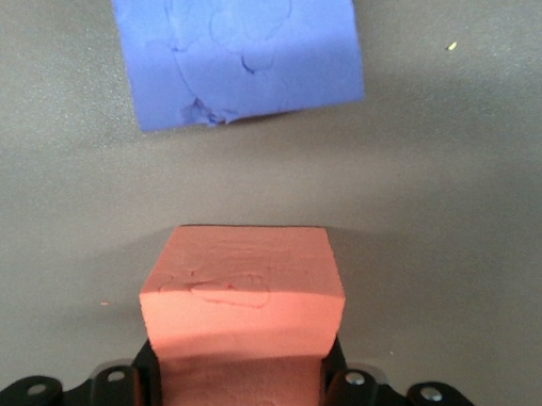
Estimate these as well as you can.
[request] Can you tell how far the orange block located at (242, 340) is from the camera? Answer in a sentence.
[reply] I'd say 12.8 cm.
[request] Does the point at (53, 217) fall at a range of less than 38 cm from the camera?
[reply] yes
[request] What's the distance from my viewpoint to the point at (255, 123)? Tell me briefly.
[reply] Around 16.9 cm.
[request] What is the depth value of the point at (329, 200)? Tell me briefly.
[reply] Somewhere near 17.7 cm.
